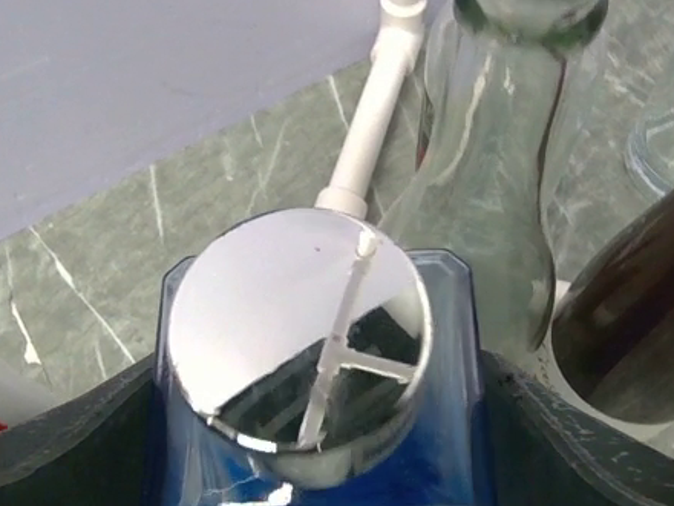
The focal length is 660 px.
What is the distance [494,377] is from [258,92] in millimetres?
402

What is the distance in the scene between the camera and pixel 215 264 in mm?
104

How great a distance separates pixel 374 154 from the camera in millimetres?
455

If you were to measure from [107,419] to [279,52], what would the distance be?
0.413 m

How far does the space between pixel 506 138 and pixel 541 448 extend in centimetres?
8.8

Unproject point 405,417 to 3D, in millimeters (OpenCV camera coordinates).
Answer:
(10, 25, 99)

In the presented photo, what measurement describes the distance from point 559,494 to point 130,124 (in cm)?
42.0

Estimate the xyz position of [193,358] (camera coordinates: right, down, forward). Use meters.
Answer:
(-0.021, 0.015, 0.096)

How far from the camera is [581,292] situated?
26.9 cm

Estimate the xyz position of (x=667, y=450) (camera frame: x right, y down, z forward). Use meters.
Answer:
(0.191, 0.114, 0.368)

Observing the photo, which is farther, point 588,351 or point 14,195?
point 14,195

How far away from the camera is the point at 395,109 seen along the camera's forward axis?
1.623ft

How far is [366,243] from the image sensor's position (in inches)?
4.13

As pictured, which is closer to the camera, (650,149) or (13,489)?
(13,489)

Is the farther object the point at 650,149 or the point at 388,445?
the point at 650,149

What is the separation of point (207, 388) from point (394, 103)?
41.2 cm

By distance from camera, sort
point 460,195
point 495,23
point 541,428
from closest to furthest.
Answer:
point 541,428 → point 495,23 → point 460,195

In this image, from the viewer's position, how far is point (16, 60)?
0.380 m

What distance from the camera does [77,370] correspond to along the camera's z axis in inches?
16.14

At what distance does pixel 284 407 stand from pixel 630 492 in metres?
0.046

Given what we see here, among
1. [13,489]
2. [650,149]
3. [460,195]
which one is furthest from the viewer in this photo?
[650,149]

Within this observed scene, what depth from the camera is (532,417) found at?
0.102 m

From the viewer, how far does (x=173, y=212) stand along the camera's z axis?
1.517 ft
